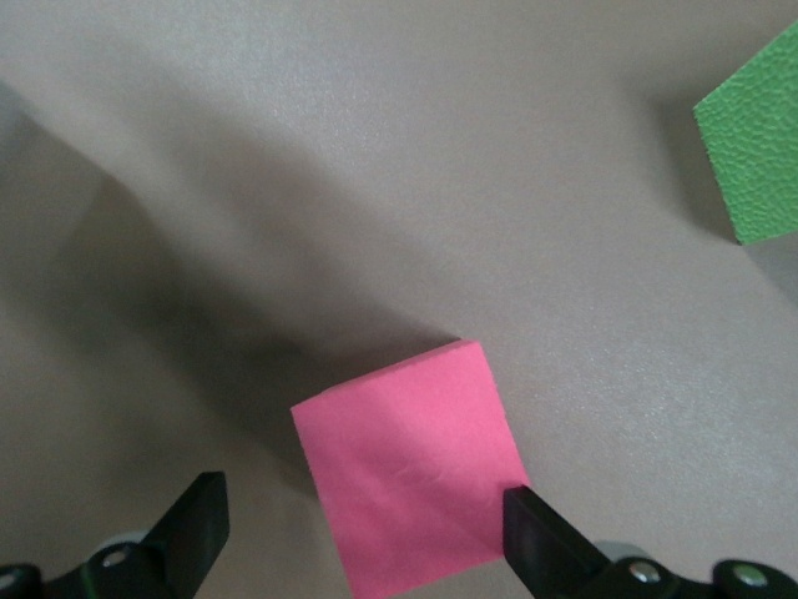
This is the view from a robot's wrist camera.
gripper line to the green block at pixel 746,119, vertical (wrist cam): up 12.3 centimeters
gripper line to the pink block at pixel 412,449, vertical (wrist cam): up 2.0 centimeters
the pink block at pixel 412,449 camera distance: 13.8 centimeters
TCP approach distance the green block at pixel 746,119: 1.8 centimeters
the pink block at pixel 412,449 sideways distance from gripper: right 1.4 centimeters
